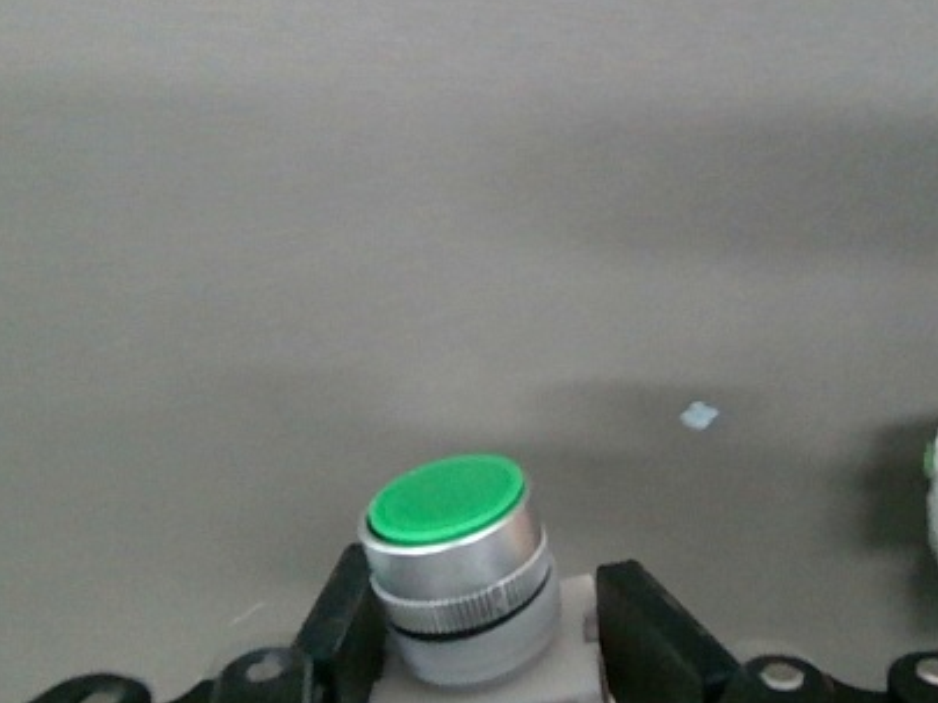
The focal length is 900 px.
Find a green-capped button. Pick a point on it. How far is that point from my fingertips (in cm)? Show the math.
Where the fingertips would meet: at (503, 632), depth: about 16.4 cm
Green-capped button: at (451, 497), depth: about 13.3 cm
Ahead = object depth - fingertip depth = 13.3 - 16.4 = -3.1 cm
Right of the fingertips: about -0.6 cm
Down from the fingertips: about -3.2 cm
Total distance = sqrt(ahead^2 + right^2 + down^2) = sqrt((-3.1)^2 + (-0.6)^2 + (-3.2)^2) = 4.5 cm
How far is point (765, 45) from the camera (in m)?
0.174
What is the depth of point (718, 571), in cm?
21.5
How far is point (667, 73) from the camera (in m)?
0.178
